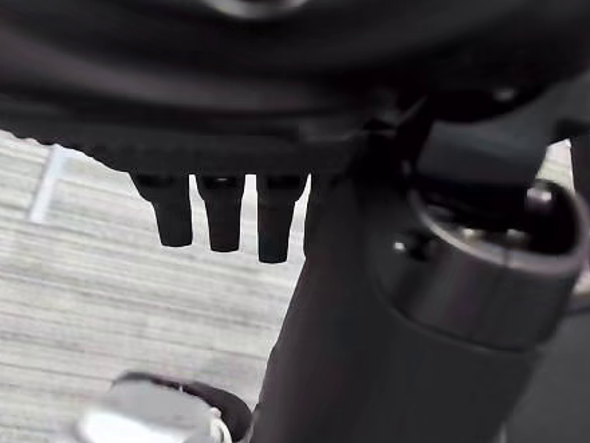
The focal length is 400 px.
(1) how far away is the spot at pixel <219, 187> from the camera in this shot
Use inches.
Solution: The spot at pixel <219, 187> sits about 4.8in away.
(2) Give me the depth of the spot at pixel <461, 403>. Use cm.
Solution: Somewhere near 6.1cm.
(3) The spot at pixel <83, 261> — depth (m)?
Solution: Depth: 0.560m.
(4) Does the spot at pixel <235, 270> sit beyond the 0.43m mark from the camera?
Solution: yes
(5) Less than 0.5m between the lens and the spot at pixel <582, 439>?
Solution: yes
